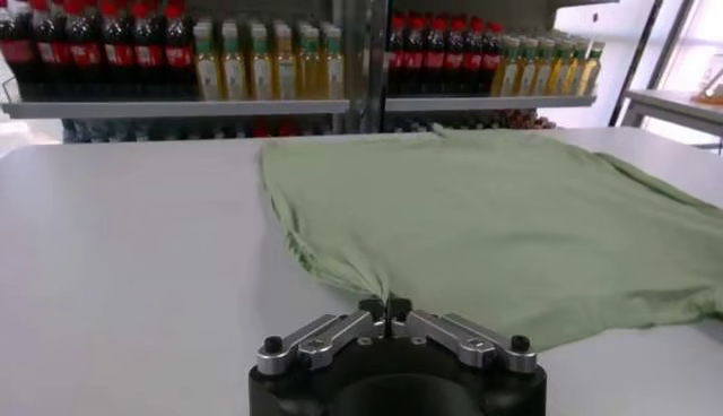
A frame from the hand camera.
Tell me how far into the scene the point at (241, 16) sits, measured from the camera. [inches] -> 46.7
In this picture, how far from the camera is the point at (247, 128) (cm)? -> 125.6
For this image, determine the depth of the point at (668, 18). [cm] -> 212.8
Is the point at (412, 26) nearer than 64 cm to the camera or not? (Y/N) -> N
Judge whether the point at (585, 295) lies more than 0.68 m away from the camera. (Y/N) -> N
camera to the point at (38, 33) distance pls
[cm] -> 87.9
